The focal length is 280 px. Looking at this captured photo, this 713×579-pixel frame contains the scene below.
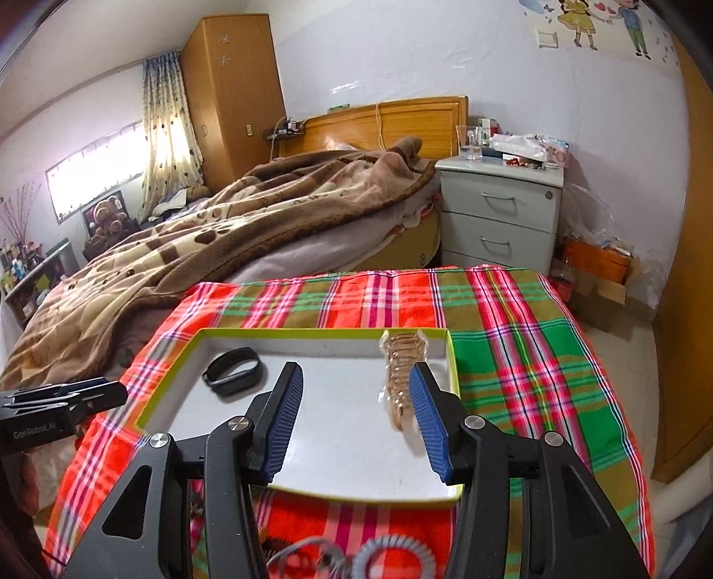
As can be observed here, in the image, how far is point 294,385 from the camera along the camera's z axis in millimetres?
102

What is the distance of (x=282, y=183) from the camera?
4.054 ft

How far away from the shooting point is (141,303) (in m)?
0.42

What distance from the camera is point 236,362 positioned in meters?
0.28

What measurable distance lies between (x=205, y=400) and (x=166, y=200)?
2413 millimetres

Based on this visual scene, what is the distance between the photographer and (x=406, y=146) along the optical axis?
0.88m

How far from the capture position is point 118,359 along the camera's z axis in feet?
1.26

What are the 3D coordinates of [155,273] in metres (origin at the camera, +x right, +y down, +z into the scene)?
(-0.517, -0.047, 0.578)

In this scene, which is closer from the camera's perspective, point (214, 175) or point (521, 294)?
point (521, 294)

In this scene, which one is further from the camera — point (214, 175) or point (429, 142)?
point (214, 175)

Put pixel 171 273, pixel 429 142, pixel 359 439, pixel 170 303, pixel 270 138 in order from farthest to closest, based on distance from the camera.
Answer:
pixel 270 138, pixel 429 142, pixel 171 273, pixel 170 303, pixel 359 439

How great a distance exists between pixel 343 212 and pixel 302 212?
102 millimetres

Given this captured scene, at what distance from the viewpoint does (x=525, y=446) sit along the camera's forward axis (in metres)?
0.06

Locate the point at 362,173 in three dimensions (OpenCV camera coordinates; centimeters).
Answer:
(2.5, -44.5, 100.2)

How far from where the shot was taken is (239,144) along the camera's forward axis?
1686 mm

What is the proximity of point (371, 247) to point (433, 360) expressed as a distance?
0.51m

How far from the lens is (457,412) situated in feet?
0.26

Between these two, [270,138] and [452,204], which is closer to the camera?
[452,204]

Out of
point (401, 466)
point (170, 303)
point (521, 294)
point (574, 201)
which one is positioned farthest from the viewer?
point (574, 201)

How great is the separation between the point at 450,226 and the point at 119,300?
3.343 feet

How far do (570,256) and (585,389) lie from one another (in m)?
0.85

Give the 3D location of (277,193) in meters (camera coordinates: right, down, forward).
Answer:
(-0.311, -0.384, 1.026)

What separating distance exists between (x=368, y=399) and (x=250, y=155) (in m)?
2.04
